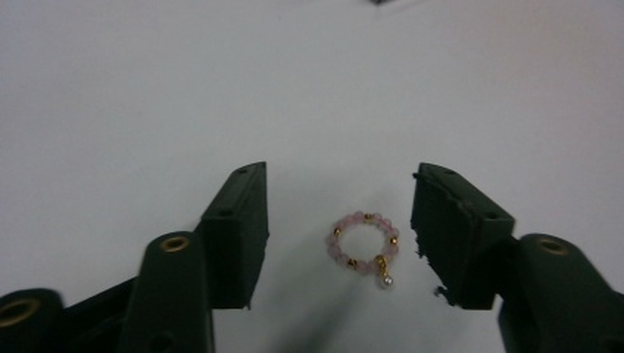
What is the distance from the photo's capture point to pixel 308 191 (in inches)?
5.38

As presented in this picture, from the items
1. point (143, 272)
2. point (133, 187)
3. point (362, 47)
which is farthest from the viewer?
point (362, 47)

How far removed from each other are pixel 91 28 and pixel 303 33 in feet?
0.41

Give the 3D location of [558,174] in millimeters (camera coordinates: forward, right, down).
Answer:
(155, 122, -1)

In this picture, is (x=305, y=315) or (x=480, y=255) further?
(x=305, y=315)

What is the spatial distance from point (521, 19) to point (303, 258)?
0.24m

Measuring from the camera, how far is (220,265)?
0.242ft

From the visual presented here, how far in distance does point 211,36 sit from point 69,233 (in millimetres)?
131

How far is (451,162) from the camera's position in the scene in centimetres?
15.3

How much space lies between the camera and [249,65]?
7.03 inches

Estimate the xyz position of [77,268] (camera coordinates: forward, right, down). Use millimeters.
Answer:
(111, -82, 32)

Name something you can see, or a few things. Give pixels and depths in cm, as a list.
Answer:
- pearl charm [362, 241]: 12.7 cm

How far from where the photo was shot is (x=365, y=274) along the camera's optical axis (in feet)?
0.39

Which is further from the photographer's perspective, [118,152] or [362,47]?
[362,47]

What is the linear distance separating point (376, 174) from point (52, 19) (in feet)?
0.68

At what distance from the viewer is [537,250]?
67 millimetres

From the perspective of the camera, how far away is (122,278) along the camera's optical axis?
0.11 meters

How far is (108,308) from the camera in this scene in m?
0.06
